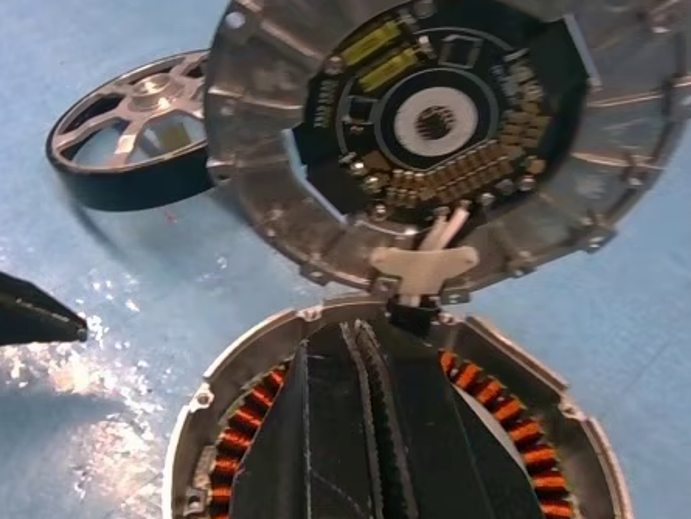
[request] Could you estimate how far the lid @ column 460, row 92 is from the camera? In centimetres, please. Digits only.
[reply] 12.6
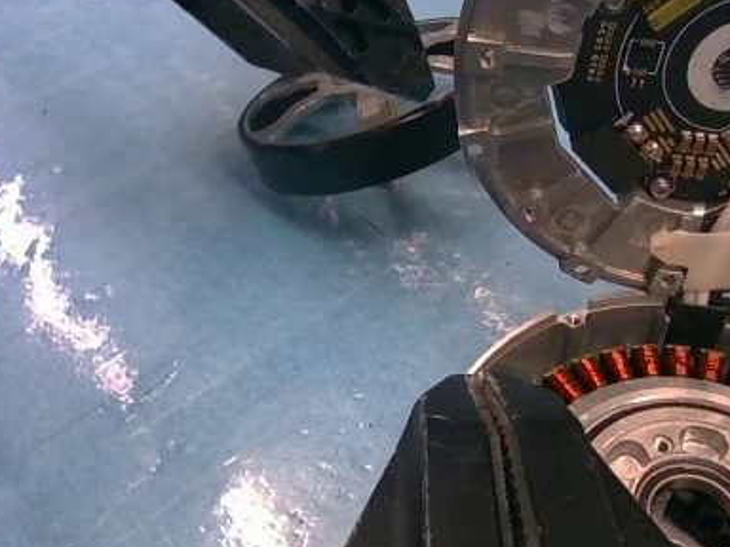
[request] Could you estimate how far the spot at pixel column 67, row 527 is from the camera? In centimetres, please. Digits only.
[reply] 17.1
